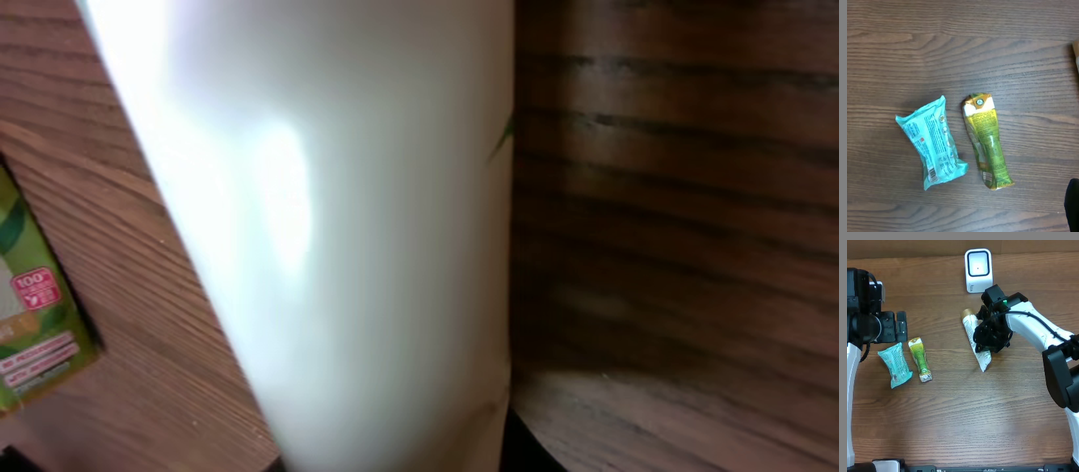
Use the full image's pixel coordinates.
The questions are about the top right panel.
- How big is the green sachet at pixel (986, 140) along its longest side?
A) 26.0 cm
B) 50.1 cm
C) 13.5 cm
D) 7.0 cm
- C
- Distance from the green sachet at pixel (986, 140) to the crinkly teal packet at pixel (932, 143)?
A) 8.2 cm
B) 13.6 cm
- A
